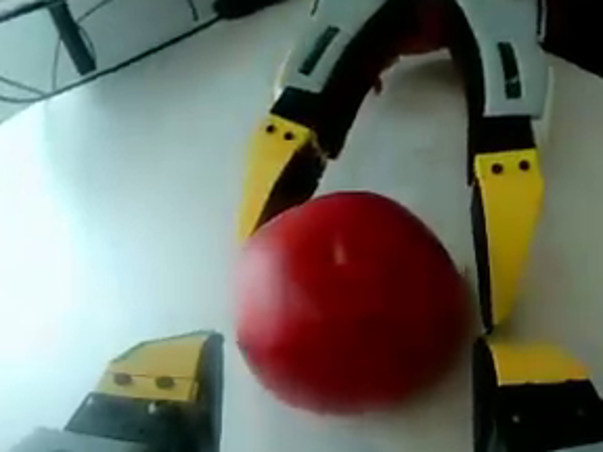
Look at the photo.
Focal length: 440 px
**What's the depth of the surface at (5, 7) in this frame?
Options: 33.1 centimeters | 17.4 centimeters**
33.1 centimeters

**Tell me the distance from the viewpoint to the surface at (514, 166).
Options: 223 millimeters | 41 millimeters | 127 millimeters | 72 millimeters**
127 millimeters

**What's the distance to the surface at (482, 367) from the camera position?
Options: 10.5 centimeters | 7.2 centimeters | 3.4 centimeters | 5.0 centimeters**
10.5 centimeters

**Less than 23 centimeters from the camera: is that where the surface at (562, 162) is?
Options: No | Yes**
Yes

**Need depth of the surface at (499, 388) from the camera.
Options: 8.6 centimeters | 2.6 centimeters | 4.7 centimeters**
8.6 centimeters

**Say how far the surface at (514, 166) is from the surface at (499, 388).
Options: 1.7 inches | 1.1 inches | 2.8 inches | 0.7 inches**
2.8 inches

